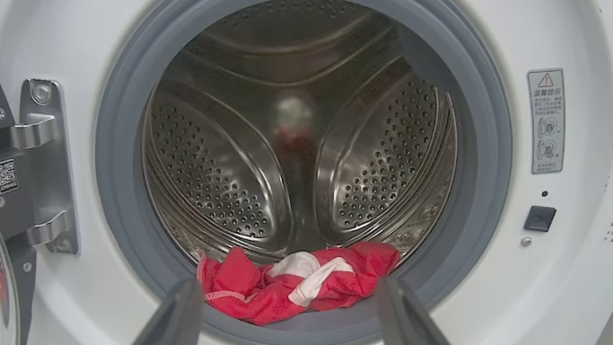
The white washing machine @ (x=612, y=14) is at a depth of 320 millimetres.
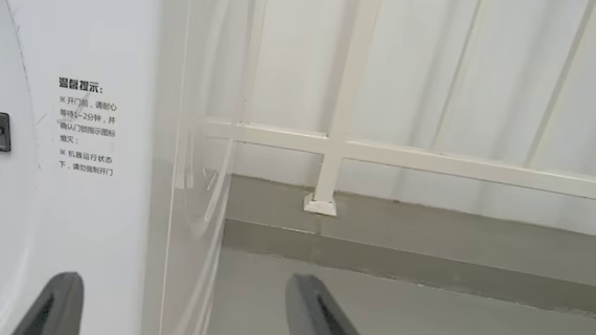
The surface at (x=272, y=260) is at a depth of 1149 millimetres.
